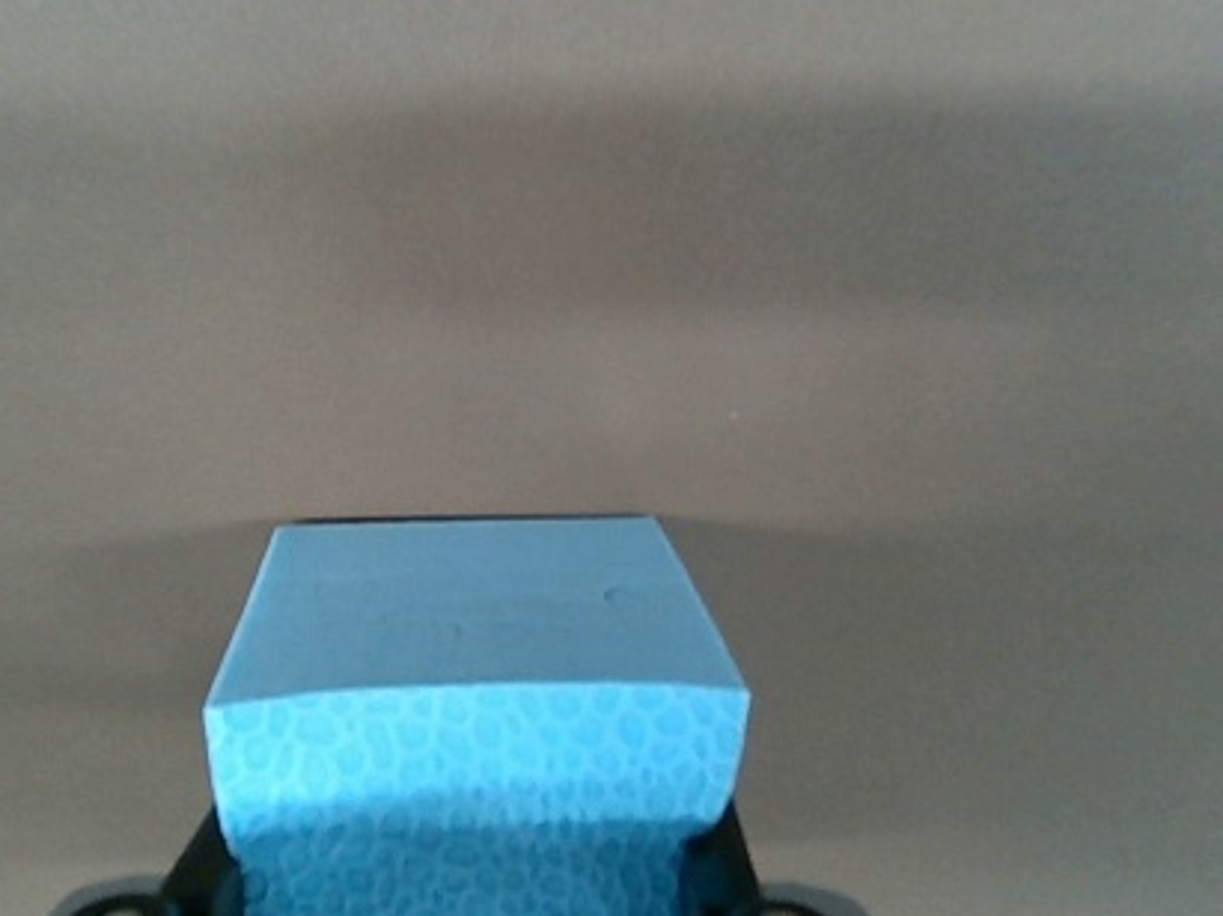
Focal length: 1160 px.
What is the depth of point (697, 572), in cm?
18.8
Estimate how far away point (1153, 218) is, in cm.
17.3
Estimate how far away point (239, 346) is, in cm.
17.2
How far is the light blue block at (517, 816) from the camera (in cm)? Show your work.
Actual span: about 5.7 cm
Endpoints: (221, 816), (718, 816)
Span in pixels = 718 - 221 = 497 px
Depth = focal length * actual span / span in pixels = 1160 * 5.7 / 497 = 13.3 cm
